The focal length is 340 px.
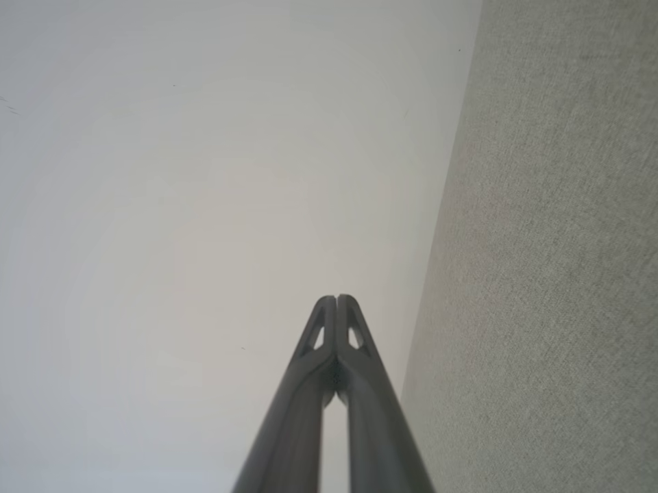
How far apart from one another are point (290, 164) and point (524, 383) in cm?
45.1

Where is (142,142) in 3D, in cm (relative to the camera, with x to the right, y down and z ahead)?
(-29.3, -16.3, 52.6)

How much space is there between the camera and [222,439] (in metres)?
0.893

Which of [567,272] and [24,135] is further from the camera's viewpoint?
[24,135]

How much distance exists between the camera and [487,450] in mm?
250

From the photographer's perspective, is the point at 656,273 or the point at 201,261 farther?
the point at 201,261

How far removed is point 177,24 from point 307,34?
0.177 metres

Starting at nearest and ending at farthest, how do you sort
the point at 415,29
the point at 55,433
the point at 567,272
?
the point at 567,272, the point at 415,29, the point at 55,433

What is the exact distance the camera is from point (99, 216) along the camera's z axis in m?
0.581

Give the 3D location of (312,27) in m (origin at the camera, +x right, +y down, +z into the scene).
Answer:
(-0.023, -0.303, 0.461)

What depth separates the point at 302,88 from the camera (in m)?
0.499

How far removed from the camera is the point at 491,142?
255 mm

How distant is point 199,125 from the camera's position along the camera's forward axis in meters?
0.518

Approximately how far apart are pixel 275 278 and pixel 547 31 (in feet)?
1.824

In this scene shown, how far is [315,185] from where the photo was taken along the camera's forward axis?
57.4 centimetres

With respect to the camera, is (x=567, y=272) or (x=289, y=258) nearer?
(x=567, y=272)

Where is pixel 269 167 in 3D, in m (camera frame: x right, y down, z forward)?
(-0.098, -0.130, 0.554)

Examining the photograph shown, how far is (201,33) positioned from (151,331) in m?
0.568

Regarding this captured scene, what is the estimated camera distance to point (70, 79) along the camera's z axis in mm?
476

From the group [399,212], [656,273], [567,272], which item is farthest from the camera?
[399,212]

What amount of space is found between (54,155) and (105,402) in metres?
0.599

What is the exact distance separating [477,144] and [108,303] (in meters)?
0.710

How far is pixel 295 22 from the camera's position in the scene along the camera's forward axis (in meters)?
0.456
